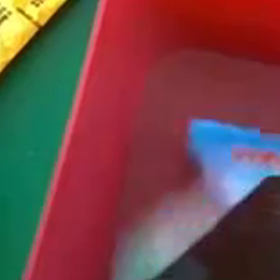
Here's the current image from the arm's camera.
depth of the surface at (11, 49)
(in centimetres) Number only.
22.9

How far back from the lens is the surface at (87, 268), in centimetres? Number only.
19.9

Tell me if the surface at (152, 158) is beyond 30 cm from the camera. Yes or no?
no

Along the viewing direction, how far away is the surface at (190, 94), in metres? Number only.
0.227

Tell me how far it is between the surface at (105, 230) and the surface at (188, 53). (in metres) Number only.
0.073

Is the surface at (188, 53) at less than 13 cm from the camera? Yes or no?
no

